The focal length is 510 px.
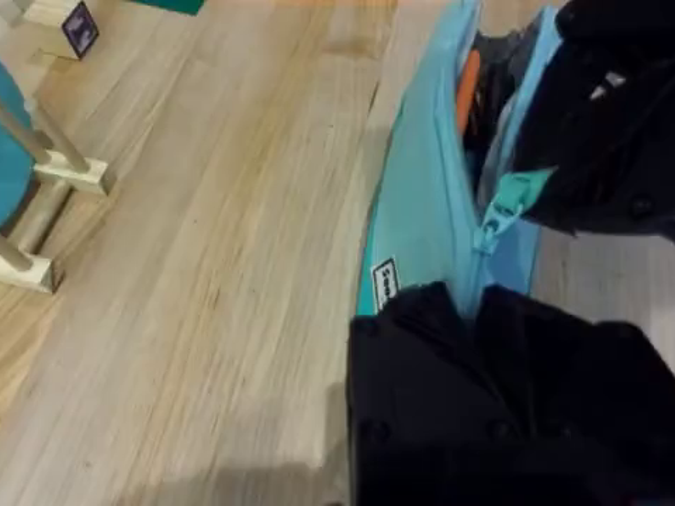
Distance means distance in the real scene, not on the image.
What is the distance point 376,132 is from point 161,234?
0.15 m

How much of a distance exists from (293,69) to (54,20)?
0.16m

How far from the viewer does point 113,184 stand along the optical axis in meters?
0.32

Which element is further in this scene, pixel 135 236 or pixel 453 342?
pixel 135 236

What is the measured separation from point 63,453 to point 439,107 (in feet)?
0.78

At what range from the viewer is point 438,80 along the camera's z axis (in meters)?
0.21

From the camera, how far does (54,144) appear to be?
0.28 m

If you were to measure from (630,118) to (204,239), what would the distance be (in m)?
0.23

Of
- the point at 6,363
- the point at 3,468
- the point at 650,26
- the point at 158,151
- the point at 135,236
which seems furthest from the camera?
the point at 158,151

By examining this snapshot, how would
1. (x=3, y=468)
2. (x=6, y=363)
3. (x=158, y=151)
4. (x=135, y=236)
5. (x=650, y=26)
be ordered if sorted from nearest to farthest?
(x=650, y=26) < (x=3, y=468) < (x=6, y=363) < (x=135, y=236) < (x=158, y=151)

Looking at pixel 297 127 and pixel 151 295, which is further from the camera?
pixel 297 127

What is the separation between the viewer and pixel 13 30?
38.1 cm

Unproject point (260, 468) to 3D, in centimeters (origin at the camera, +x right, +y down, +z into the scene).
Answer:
(-3.7, 10.5, 24.7)

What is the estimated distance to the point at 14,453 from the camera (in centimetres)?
25.0

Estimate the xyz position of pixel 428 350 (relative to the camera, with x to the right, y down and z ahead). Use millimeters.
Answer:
(26, 28, 148)

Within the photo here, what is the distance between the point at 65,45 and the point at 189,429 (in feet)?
0.91

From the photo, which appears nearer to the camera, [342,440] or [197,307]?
[342,440]

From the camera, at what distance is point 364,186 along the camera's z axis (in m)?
0.32

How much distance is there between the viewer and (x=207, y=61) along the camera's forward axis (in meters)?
0.37

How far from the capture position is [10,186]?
297 mm

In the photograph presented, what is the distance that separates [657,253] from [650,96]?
19.0cm

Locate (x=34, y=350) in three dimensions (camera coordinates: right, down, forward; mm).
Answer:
(-161, 52, 273)

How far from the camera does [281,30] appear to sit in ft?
1.25
